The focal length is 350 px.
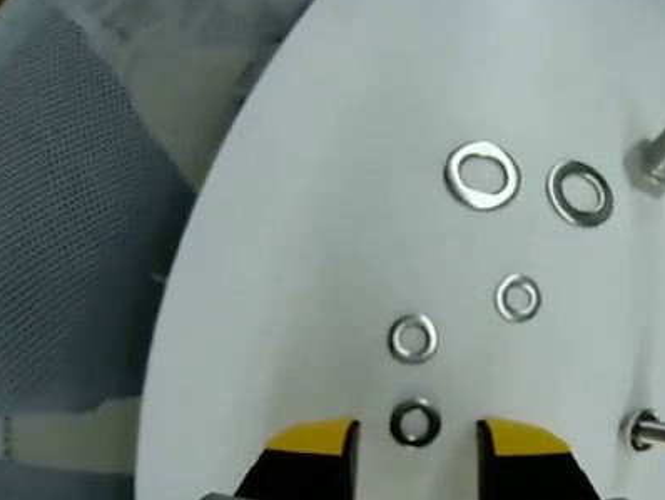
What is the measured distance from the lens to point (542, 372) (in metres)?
0.12

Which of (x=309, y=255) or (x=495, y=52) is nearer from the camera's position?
(x=309, y=255)

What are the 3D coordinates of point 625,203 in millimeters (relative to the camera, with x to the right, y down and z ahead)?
(140, -25, 128)

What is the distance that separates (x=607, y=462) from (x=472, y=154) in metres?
0.15

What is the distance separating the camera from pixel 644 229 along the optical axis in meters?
0.12

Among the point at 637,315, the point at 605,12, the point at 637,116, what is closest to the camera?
the point at 637,315

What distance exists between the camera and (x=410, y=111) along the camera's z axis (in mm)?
170

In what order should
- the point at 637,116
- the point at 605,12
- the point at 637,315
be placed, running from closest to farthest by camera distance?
the point at 637,315
the point at 637,116
the point at 605,12

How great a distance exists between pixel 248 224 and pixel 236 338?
0.05 metres

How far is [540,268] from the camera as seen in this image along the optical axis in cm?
12.8

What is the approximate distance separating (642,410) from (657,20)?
342 mm

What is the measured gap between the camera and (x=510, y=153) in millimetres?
150

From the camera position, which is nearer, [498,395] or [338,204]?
[498,395]

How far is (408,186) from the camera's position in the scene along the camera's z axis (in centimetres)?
15.4

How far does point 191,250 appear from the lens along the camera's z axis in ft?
0.56

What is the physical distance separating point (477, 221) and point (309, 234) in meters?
0.07

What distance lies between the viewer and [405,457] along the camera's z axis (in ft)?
0.38

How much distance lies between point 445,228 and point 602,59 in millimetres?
177

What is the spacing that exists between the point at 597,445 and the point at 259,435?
14.1 cm

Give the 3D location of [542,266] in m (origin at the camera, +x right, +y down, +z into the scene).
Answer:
(0.086, 0.006, 0.129)

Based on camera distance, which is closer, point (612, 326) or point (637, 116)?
point (612, 326)

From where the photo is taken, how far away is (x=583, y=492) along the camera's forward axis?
0.05 m

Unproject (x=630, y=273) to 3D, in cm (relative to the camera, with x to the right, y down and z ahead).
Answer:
(13.1, 0.9, 11.7)
